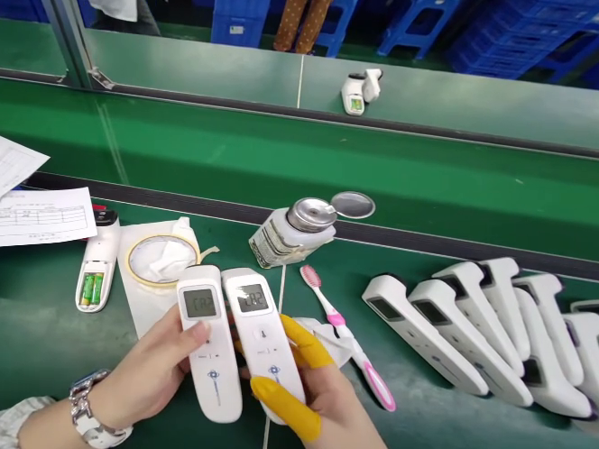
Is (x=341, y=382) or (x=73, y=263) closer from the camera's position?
(x=341, y=382)

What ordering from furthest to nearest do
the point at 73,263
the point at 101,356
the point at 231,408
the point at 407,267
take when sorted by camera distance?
1. the point at 407,267
2. the point at 73,263
3. the point at 101,356
4. the point at 231,408

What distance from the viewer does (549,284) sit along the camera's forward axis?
0.441 metres

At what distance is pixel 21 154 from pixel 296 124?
1.553 ft

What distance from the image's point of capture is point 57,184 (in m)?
0.317

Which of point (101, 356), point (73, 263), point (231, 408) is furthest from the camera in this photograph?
point (73, 263)

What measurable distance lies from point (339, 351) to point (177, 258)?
8.37 inches

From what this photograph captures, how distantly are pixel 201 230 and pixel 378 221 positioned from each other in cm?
25.9

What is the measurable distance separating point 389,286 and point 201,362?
0.232 metres

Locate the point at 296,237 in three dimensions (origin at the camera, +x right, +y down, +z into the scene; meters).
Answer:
(-0.004, 0.016, 0.277)

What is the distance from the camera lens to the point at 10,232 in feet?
0.690

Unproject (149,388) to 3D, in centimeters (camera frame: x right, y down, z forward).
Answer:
(-9.4, 14.5, 16.2)

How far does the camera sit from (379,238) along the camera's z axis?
42.4 cm

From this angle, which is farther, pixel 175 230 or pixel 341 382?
pixel 175 230

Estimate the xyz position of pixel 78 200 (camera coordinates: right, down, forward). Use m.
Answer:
(-0.256, -0.041, 0.273)

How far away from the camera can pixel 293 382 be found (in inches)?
8.51

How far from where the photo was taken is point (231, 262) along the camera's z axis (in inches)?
13.31

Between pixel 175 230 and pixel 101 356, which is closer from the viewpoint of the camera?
pixel 101 356

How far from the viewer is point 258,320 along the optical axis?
22.7 centimetres

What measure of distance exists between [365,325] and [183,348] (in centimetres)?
23.7

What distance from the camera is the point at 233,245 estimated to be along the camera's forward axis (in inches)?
13.89

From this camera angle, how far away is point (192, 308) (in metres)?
0.210

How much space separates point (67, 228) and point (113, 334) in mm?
161
